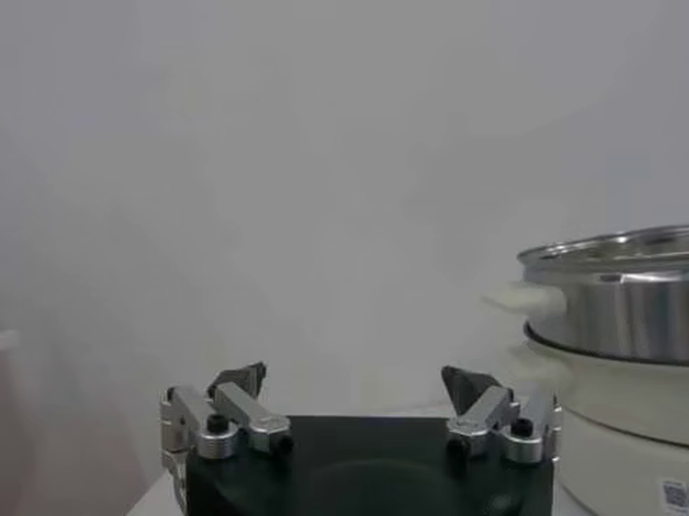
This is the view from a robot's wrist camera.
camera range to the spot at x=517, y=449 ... 143 mm
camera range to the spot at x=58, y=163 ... 687 mm
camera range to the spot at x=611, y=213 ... 631 mm
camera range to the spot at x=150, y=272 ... 691 mm
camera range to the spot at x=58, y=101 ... 678 mm
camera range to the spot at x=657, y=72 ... 608 mm
